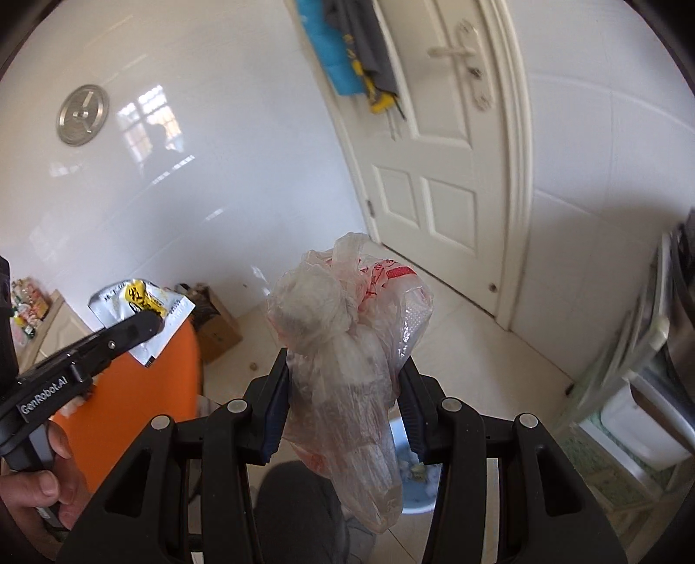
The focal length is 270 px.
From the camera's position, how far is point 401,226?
1.274m

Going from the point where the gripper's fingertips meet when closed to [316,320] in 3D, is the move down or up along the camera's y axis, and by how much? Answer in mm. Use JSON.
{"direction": "up", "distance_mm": 24}

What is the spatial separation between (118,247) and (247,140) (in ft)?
2.676

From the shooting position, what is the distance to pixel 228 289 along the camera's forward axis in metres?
1.380

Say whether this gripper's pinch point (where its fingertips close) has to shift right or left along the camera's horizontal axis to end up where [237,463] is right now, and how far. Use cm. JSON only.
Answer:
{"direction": "left", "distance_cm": 2.8}

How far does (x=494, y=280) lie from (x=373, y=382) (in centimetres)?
95.6

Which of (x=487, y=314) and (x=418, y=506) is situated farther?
(x=487, y=314)

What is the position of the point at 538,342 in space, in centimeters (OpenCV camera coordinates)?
(73.5, 21.0, 77.7)

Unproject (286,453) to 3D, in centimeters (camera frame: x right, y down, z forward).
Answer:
(-19.9, 62.1, 84.0)

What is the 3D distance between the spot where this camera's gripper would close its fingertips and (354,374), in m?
0.037

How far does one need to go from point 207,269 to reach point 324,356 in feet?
4.456

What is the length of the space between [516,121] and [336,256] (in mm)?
642

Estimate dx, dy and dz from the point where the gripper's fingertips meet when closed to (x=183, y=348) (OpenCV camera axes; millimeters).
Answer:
(-228, 54, 204)

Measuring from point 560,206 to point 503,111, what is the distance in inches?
10.62

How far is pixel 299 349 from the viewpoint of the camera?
0.102m

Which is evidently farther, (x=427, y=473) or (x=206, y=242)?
(x=206, y=242)

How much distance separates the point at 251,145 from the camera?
108.0 cm

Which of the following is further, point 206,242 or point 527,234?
point 206,242

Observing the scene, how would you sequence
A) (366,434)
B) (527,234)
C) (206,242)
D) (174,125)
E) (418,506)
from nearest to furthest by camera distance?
(366,434)
(418,506)
(527,234)
(174,125)
(206,242)

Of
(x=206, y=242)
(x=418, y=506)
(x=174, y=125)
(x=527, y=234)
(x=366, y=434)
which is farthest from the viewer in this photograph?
(x=206, y=242)

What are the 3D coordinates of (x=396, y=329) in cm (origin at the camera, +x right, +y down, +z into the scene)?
(2.3, 1.7, 10.4)

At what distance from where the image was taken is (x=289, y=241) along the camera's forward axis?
4.687 ft

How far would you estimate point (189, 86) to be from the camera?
789 mm

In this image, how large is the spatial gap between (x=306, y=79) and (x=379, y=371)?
140.2cm

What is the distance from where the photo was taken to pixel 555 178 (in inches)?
17.16

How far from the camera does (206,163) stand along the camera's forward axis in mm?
1021

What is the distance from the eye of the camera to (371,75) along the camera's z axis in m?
0.627
